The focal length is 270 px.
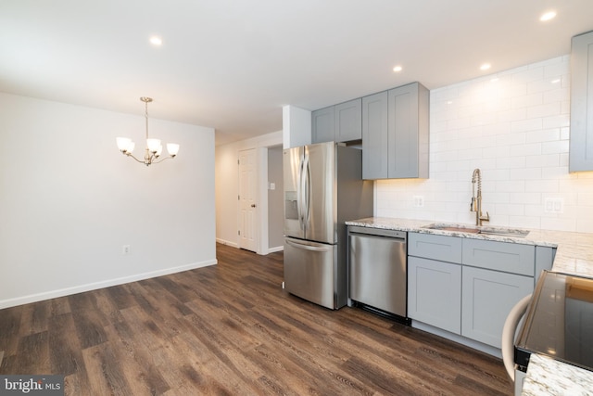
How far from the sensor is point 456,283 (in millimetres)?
2150

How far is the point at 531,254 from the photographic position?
181 cm

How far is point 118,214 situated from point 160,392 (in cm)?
270

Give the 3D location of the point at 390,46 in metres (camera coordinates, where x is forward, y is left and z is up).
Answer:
(2.01, -0.71, 1.14)

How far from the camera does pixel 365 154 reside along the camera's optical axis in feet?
9.93

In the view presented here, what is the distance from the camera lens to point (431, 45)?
1993 millimetres

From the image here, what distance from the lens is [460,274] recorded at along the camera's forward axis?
2.13 metres

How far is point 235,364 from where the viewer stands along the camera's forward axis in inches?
76.7

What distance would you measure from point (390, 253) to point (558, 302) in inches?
67.1

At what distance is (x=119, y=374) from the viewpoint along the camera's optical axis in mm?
1854

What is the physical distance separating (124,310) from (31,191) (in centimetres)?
178

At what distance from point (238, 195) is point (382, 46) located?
4.36 meters

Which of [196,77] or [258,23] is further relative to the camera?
[196,77]

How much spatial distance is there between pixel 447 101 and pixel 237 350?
3056 millimetres

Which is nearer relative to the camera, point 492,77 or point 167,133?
point 492,77

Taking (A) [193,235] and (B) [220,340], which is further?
(A) [193,235]

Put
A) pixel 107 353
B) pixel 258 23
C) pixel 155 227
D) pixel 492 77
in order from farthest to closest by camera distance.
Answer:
pixel 155 227 > pixel 492 77 > pixel 107 353 > pixel 258 23

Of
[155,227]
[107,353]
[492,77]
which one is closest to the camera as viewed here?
[107,353]

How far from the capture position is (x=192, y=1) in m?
1.52

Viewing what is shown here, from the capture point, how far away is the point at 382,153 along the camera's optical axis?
2906 mm

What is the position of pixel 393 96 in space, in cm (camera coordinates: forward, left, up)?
(280, -102, 107)

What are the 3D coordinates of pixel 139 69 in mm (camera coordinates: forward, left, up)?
(2336, 1383, 1134)

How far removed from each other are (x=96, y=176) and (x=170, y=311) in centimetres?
205
